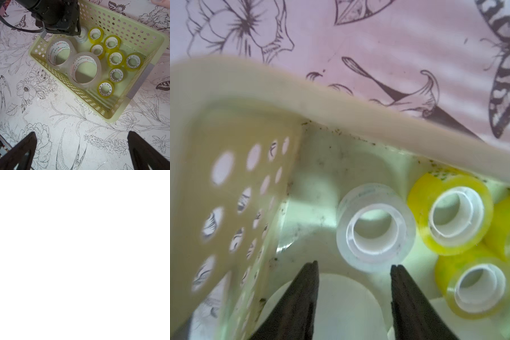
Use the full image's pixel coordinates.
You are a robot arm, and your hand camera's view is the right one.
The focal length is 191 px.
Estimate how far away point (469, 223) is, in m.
0.12
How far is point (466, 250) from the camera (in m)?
0.13
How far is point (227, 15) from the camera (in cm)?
9.8
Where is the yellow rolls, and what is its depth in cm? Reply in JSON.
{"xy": [418, 203], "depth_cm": 11.6}
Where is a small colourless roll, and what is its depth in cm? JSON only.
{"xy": [374, 261], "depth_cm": 12.8}
